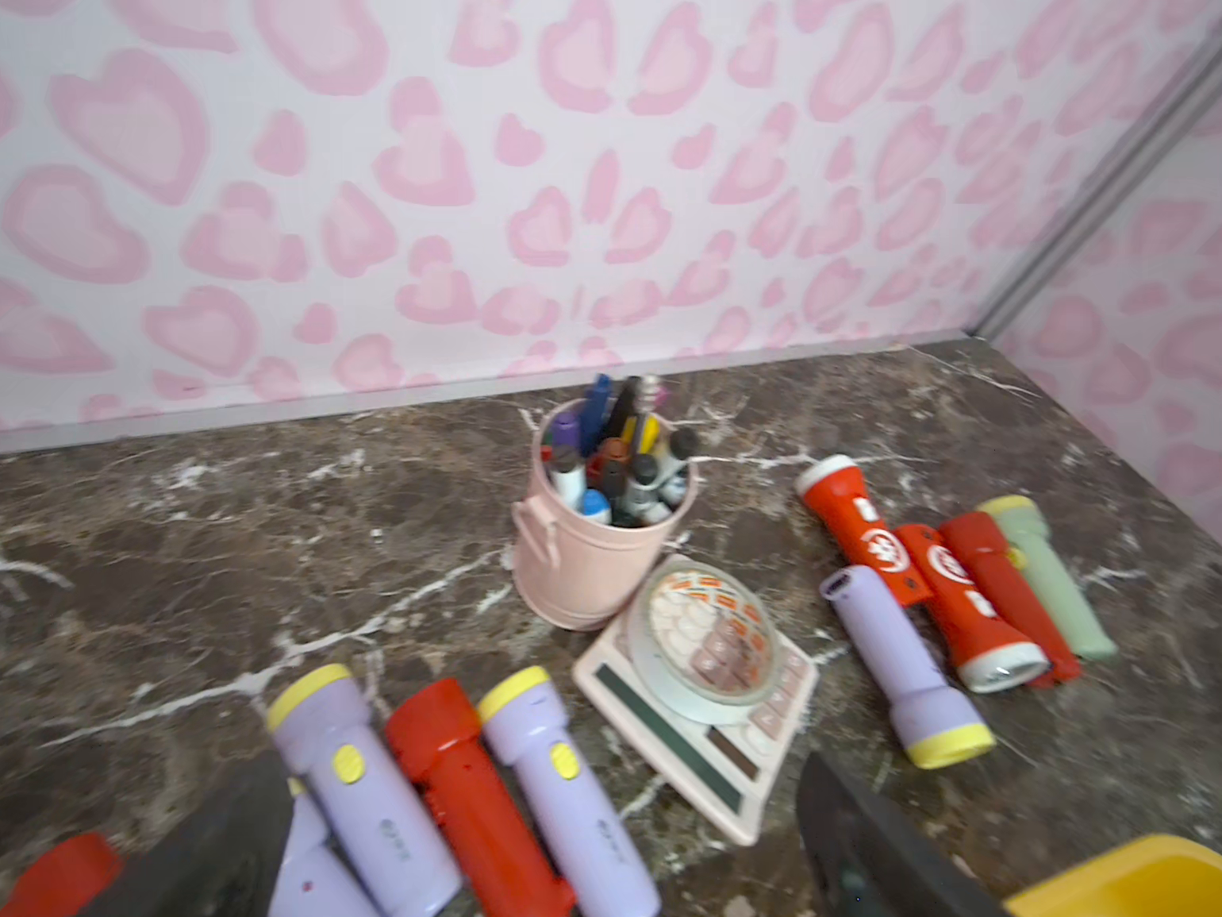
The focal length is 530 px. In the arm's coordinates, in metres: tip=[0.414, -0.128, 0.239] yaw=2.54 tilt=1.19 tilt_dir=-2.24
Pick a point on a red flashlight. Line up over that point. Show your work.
Red flashlight: pixel (524, 895)
Where the gripper would land: (475, 894)
Offset right in the picture ~ 0.022 m
Offset up in the picture ~ -0.001 m
Picture right, in the arm's axes = (cos(yaw), sin(yaw)) = (cos(2.54), sin(2.54)) = (-0.824, 0.566)
Picture up, in the arm's axes = (-sin(yaw), cos(yaw)) = (-0.566, -0.824)
Move = offset right * picture right + offset up * picture up = 0.022 * (-0.824, 0.566) + (-0.001) * (-0.566, -0.824) = (-0.018, 0.013) m
New position = tip + move = (0.414, -0.128) + (-0.018, 0.013) = (0.396, -0.115) m
Length of the move = sqrt((-0.018)**2 + 0.013**2) = 0.022 m
Lined up before the move (within 0.02 m)? 0.022 >= 0.02, so no
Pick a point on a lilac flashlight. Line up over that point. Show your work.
Lilac flashlight: pixel (942, 732)
Where the gripper would land: (475, 894)
Offset right in the picture ~ 0.269 m
Offset up in the picture ~ 0.073 m
Picture right, in the arm's axes = (cos(yaw), sin(yaw)) = (cos(2.54), sin(2.54)) = (-0.824, 0.566)
Picture up, in the arm's axes = (-sin(yaw), cos(yaw)) = (-0.566, -0.824)
Move = offset right * picture right + offset up * picture up = 0.269 * (-0.824, 0.566) + 0.073 * (-0.566, -0.824) = (-0.263, 0.092) m
New position = tip + move = (0.414, -0.128) + (-0.263, 0.092) = (0.151, -0.036) m
Length of the move = sqrt((-0.263)**2 + 0.092**2) = 0.279 m
Lined up before the move (within 0.02 m)? 0.279 >= 0.02, so no
